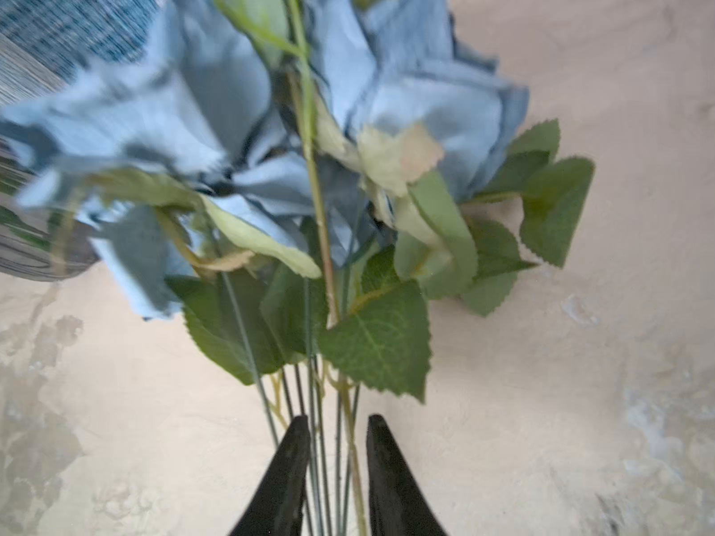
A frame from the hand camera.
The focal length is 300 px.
<question>Can you tell how far the spot at pixel (603, 514) is from the camera? Report lengths in cm. Digits only.</question>
<answer>12.5</answer>
<question>Which of the spot at pixel (90, 139) and the spot at pixel (585, 470) is the camera farther from?</question>
<answer>spot at pixel (585, 470)</answer>
<question>Compute the depth of the spot at pixel (126, 117) in camera coordinates. Report lengths in cm. Digits only.</question>
<answer>7.5</answer>
